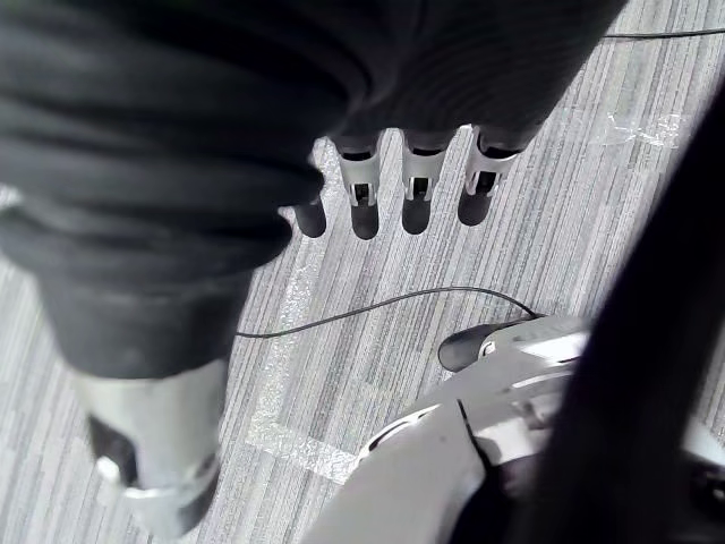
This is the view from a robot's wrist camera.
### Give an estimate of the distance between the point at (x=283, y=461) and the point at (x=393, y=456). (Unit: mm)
roughly 553 millimeters

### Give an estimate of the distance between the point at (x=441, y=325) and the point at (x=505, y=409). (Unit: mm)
roughly 418 millimeters

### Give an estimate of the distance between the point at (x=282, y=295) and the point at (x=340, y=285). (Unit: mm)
roughly 114 millimeters

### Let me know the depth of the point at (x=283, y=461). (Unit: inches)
roughly 24.0 inches

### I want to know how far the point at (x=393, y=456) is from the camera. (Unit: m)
roughly 0.134 meters

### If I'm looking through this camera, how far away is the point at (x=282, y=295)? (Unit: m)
roughly 0.644 meters

